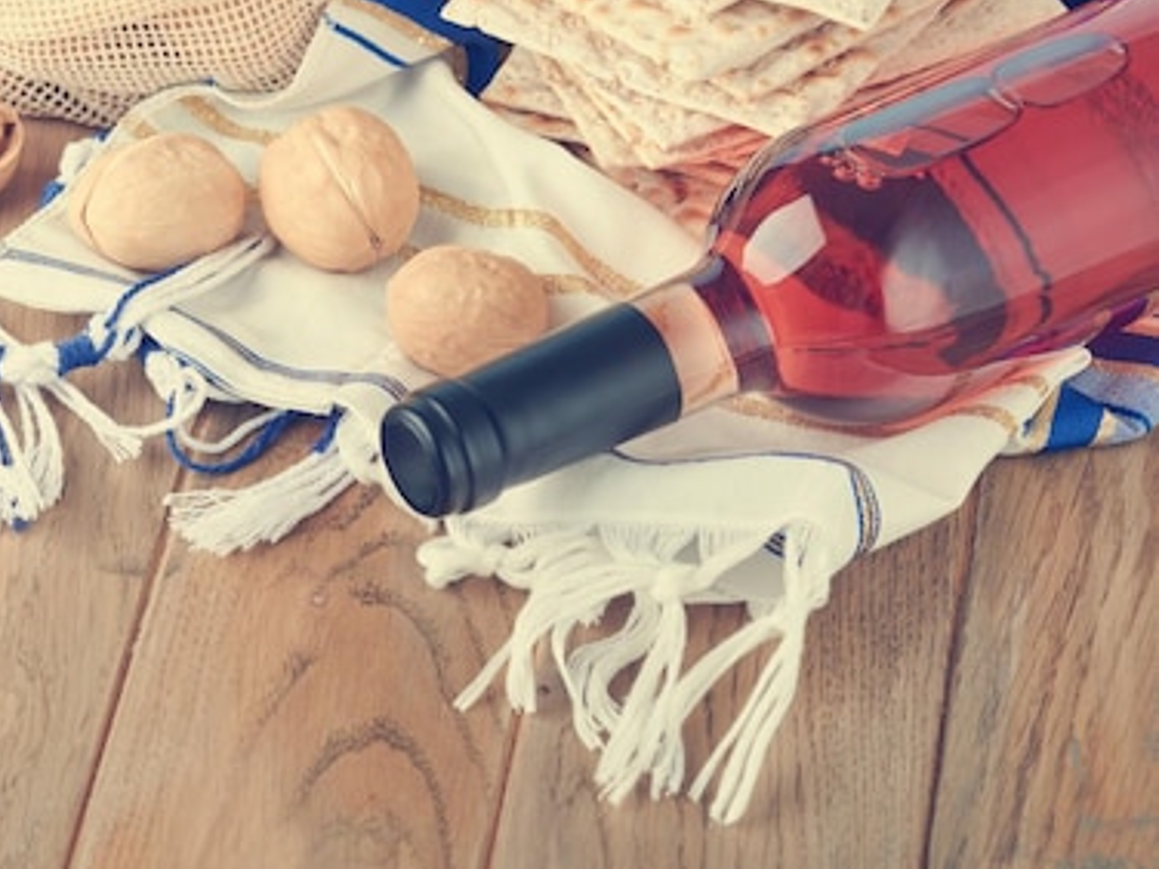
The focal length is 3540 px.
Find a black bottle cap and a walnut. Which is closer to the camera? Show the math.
Black bottle cap: pixel (531, 411), depth ≈ 69.0 cm
Walnut: pixel (158, 201), depth ≈ 79.4 cm
Compare the depths: 69.0 < 79.4
Answer: black bottle cap
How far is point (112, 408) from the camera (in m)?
0.800
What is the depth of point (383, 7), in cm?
83.9
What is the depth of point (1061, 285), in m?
0.735
